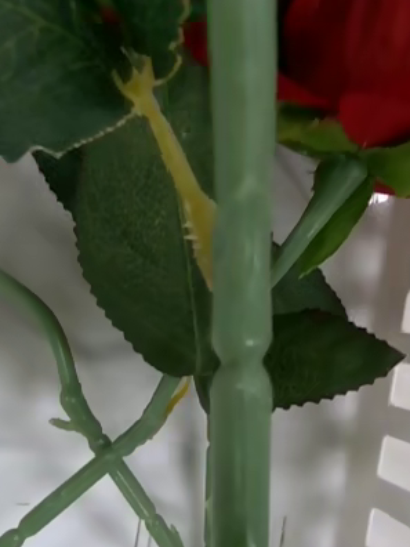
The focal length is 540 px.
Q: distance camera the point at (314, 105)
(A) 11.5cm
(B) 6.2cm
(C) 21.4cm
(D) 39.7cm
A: A
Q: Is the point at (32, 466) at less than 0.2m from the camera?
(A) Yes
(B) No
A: A
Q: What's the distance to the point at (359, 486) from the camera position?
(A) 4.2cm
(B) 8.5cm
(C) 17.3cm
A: C
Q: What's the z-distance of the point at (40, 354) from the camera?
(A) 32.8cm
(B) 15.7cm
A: B
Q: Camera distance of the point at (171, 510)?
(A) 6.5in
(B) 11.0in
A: A
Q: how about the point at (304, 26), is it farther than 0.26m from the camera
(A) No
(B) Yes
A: A
